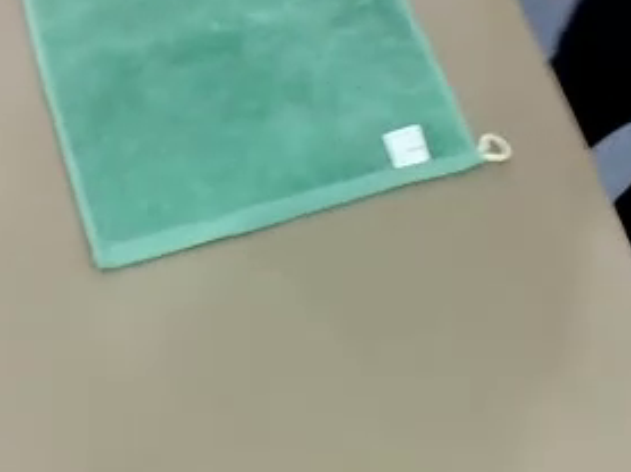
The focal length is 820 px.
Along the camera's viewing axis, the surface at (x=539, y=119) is 756mm out.
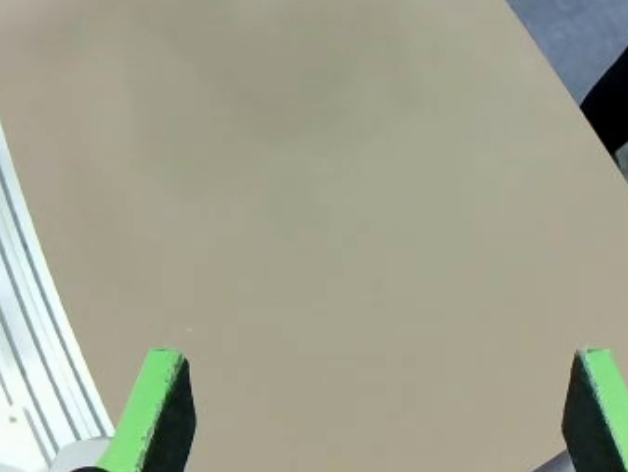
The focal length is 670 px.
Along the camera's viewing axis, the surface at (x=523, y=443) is 613mm out.
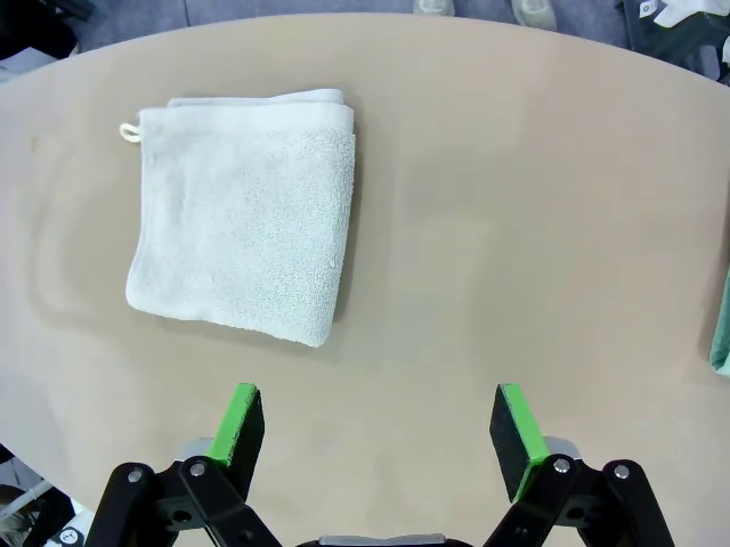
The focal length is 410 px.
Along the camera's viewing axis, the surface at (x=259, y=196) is 298mm out.
